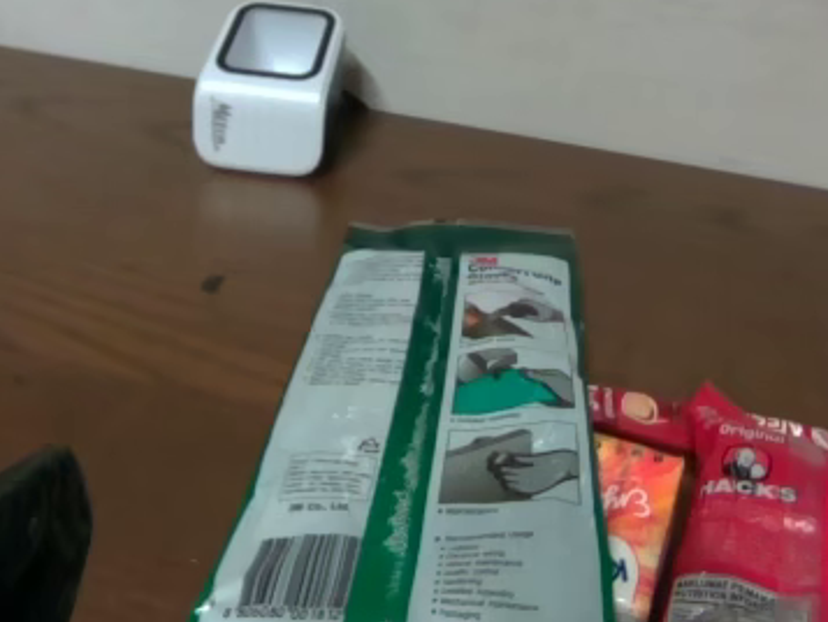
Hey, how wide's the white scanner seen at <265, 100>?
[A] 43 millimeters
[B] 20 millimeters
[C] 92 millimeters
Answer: [C]
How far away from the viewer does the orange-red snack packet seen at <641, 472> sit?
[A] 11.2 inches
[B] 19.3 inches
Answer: [A]
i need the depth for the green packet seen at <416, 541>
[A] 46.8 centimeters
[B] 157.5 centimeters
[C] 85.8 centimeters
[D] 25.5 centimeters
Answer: [D]
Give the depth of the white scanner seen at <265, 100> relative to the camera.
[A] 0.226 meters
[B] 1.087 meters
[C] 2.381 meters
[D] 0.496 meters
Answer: [D]
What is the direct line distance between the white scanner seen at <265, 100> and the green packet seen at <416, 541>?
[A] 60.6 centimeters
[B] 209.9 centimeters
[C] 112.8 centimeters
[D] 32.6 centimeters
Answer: [D]
